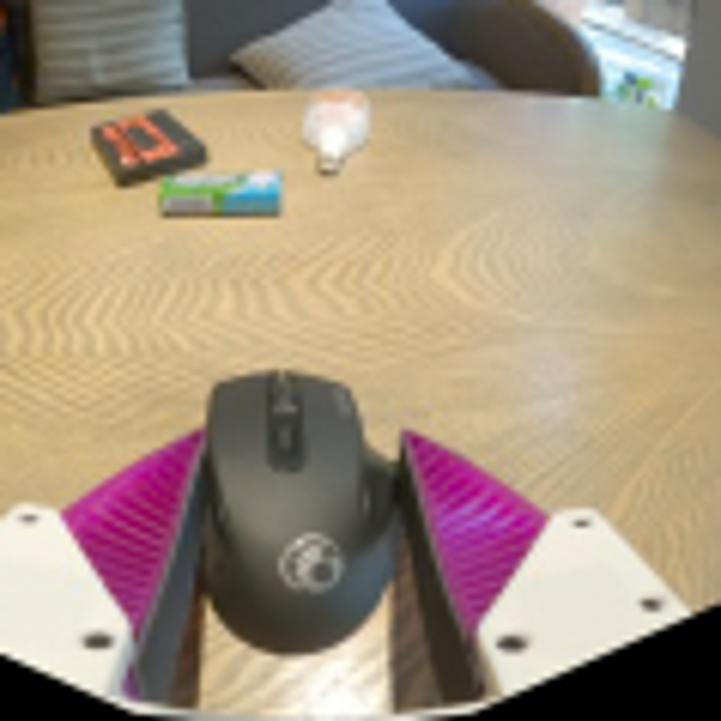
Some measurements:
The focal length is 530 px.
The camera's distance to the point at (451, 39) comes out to 1.292 m.
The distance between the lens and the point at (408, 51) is 1.102 m.
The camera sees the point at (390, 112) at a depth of 0.511 m.
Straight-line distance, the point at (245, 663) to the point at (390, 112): 0.513 m.
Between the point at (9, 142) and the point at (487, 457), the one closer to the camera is the point at (487, 457).
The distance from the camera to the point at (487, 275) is 0.318 m.
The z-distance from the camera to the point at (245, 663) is 0.155 m.
